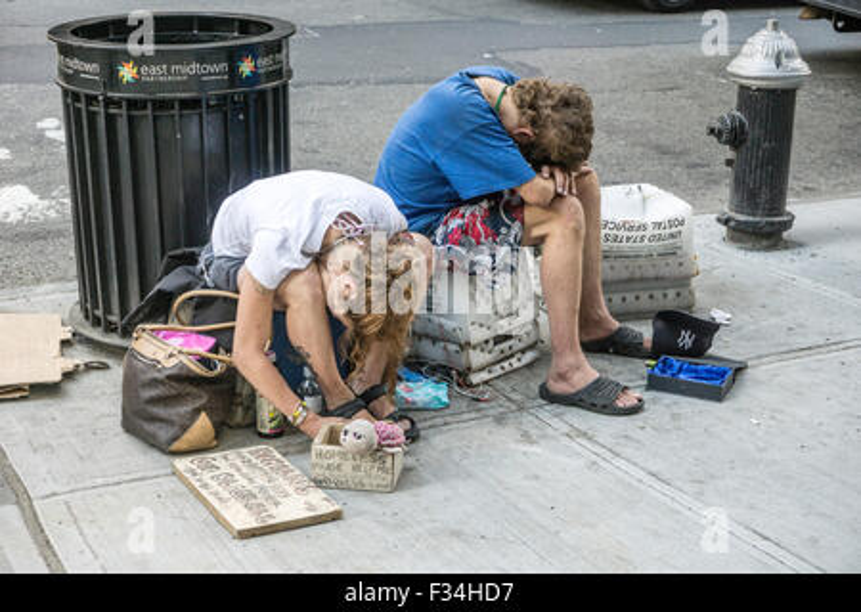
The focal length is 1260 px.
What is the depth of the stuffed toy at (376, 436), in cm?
353.3
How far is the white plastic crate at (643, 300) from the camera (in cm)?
493.4
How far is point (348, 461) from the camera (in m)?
3.537
